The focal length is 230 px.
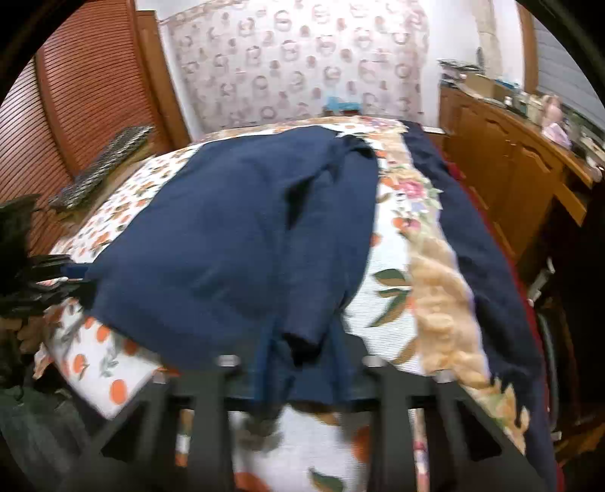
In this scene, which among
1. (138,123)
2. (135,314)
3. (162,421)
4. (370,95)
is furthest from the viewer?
(370,95)

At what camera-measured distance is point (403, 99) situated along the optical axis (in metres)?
1.54

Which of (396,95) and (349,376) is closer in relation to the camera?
(349,376)

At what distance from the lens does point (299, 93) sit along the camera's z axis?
1.71 m

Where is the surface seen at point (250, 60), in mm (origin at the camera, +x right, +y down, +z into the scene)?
(-431, -1747, 1481)

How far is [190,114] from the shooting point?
1849mm

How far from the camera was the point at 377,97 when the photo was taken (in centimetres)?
159.9

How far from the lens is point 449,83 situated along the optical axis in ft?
3.95

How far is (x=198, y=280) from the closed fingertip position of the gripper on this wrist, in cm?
7.8

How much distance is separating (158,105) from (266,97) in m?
1.05

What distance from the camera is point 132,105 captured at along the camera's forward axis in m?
0.86

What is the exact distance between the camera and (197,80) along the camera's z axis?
5.292 ft

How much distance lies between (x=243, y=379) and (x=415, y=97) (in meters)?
2.29

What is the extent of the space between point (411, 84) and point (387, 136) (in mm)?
1127

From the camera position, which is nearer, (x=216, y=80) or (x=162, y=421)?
(x=162, y=421)

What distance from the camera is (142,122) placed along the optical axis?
3.209 feet

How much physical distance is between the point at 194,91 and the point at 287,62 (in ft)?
3.11

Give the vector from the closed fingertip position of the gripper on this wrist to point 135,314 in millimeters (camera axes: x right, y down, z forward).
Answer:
(-116, 3, 3)

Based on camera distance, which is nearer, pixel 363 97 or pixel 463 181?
pixel 463 181

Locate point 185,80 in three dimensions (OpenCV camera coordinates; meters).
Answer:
(-1.126, -1.758, 1.598)

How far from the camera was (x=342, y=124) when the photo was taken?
115.7cm

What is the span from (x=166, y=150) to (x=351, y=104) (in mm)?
1494

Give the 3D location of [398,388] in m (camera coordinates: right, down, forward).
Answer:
(0.033, 0.043, 0.064)

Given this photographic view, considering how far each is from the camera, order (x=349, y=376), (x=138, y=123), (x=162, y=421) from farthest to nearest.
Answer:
(x=138, y=123)
(x=349, y=376)
(x=162, y=421)

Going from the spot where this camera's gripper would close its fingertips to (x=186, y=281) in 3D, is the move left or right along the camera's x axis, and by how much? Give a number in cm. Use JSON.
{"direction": "left", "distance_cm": 8.0}

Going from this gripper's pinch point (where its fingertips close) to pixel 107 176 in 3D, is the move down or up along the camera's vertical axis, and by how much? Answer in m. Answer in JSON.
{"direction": "up", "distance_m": 0.237}

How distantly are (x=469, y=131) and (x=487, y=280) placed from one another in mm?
1402
